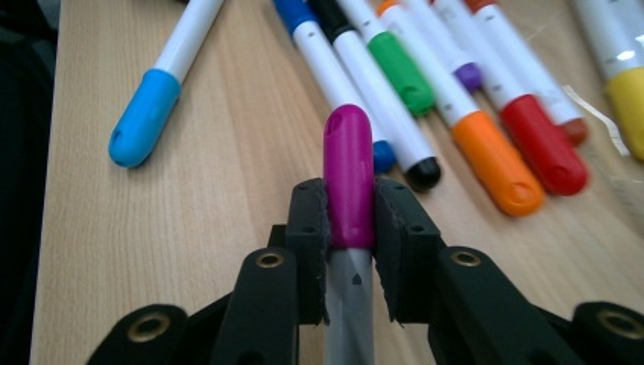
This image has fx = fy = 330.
1. Is pixel [381, 88] farther from the camera than the magenta-capped marker located at [348, 177], or is it the other way around?
pixel [381, 88]
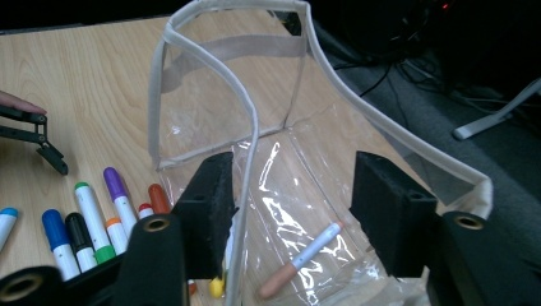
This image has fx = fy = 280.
2. Is pixel [470, 135] farther from the camera than pixel [289, 93], or is it the other way around?
pixel [470, 135]
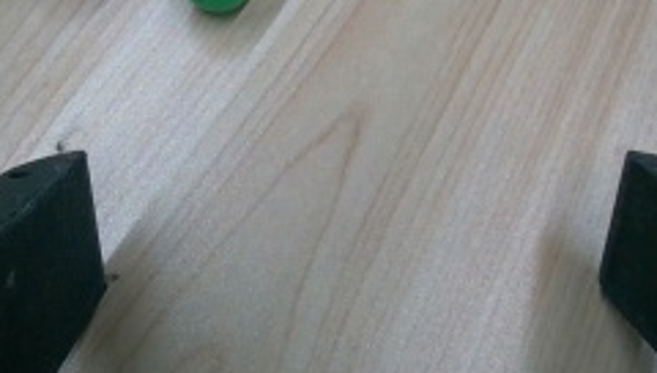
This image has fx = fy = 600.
3. Is pixel [50, 193] farther from the camera than pixel [121, 193], or is it the other way around?
pixel [121, 193]
